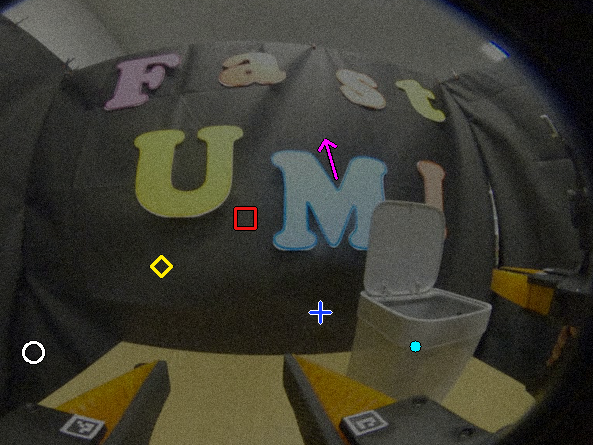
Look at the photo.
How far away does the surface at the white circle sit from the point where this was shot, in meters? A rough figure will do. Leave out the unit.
0.43
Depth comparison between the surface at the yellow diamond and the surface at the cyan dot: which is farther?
surface at the yellow diamond
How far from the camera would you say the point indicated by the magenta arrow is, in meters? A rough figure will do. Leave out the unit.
0.83
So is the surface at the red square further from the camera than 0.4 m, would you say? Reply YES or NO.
YES
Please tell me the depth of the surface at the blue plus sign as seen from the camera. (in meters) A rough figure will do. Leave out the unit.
0.74
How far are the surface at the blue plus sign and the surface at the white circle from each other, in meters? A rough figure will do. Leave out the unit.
1.18
